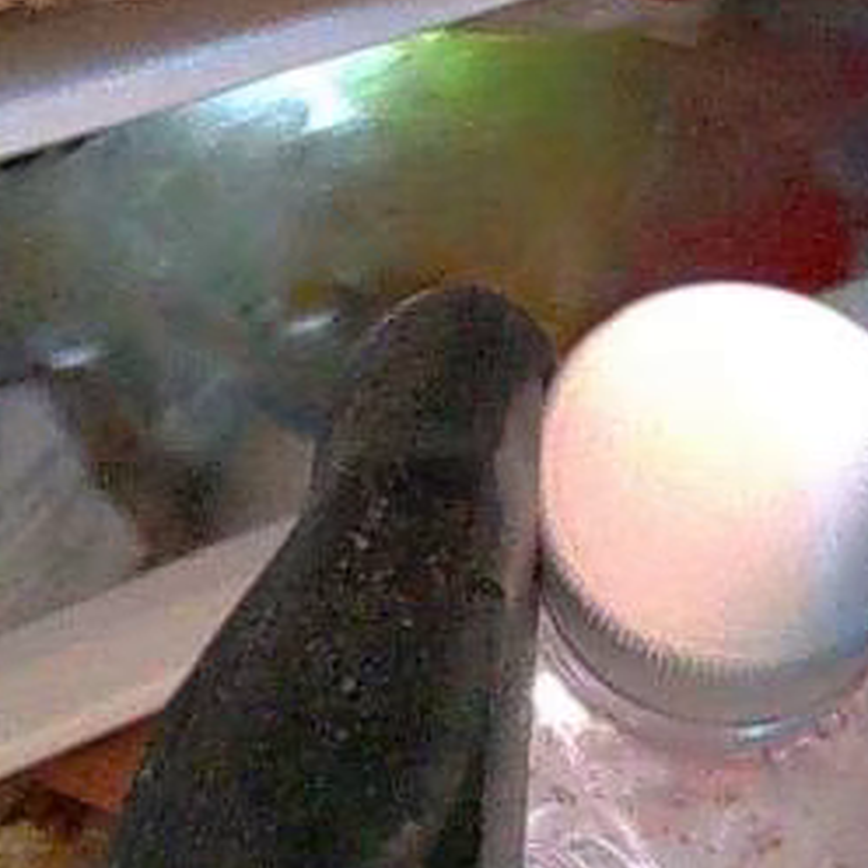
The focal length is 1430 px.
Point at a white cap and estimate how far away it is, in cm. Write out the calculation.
Location: (733, 435)
Endpoints: (738, 285), (738, 722)
Size in pixels = 722 - 285 = 437 px
Physical size: about 2.9 cm
Depth = focal length * physical size / size in pixels = 1430 * 2.9 / 437 = 9.5 cm
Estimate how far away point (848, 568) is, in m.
0.09
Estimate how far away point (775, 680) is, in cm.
8.6
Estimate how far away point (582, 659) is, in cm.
9.1
